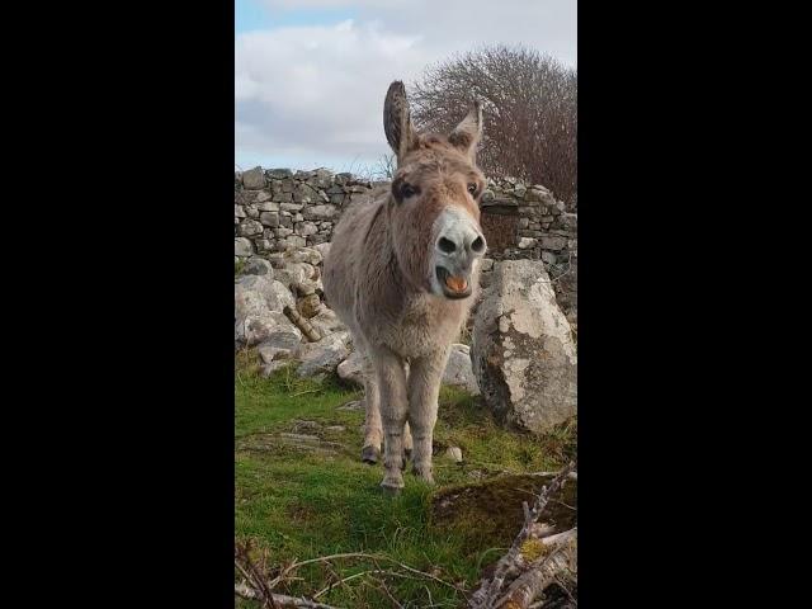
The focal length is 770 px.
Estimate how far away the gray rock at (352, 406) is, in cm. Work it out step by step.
Endpoints: (336, 408), (364, 404)
Real size ≈ 12.3 cm
Apparent size = √((364 - 336)² + (408 - 404)²) = 28 px
Distance from the camera = focal length × real size / apparent size = 770 × 12.3 / 28 = 338.2 cm
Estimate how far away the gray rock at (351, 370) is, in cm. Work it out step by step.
Endpoints: (353, 352), (353, 385)
Real size ≈ 15.4 cm
Apparent size = 385 - 352 = 33 px
Distance from the camera = focal length × real size / apparent size = 770 × 15.4 / 33 = 359.3 cm
